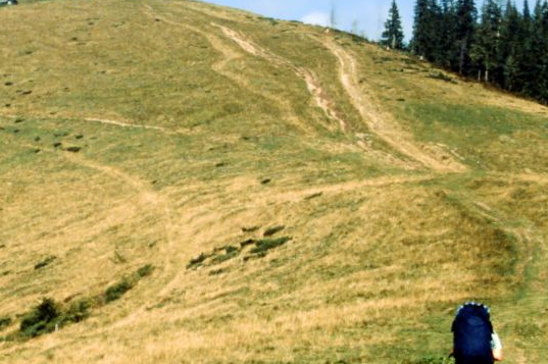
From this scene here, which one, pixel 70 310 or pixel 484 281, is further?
pixel 70 310

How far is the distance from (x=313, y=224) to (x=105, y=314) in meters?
12.8

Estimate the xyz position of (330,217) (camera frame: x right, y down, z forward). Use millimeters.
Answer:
(3131, 2018, 50134)

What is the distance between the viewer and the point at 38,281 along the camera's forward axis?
169ft

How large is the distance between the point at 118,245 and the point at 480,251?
2434 cm

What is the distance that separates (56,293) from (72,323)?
6037mm

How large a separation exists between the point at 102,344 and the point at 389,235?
1592cm

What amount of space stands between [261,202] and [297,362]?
1243 inches

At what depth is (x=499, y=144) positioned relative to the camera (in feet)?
255

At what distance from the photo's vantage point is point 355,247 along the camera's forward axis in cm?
4463

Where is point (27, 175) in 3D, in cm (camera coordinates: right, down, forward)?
(-2147, -52, 7643)

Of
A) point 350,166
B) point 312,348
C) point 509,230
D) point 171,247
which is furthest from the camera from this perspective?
point 350,166

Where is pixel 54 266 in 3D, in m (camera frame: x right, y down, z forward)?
(-13.54, 5.23, 54.29)

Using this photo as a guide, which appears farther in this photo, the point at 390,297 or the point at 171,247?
the point at 171,247

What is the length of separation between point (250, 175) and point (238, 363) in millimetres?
39655

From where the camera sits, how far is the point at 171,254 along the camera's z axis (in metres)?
52.0

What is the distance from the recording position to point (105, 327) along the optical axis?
134ft

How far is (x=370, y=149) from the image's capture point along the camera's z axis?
2971 inches

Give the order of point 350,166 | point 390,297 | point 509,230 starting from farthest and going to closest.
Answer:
point 350,166 → point 509,230 → point 390,297

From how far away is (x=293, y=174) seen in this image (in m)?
64.7

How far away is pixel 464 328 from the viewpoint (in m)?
17.3

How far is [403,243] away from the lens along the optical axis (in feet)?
143

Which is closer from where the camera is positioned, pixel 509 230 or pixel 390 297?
pixel 390 297
